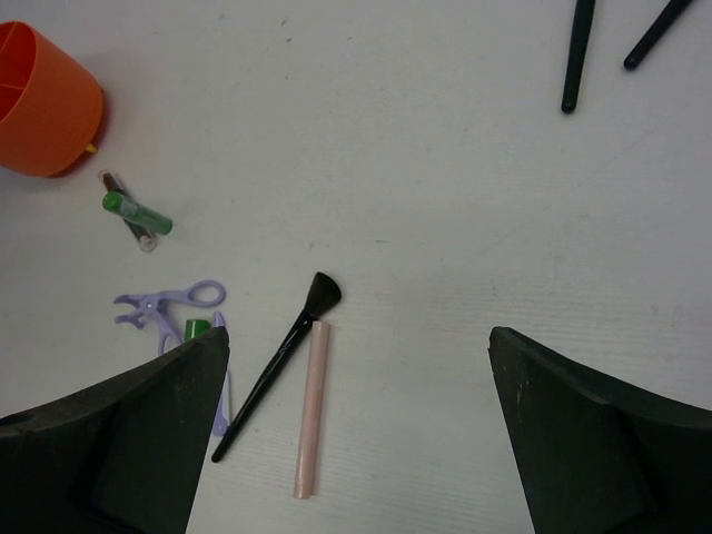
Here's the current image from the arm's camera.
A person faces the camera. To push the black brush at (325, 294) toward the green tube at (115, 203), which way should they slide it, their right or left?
Right.
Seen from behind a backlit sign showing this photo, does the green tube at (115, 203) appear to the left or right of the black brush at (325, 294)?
Right.
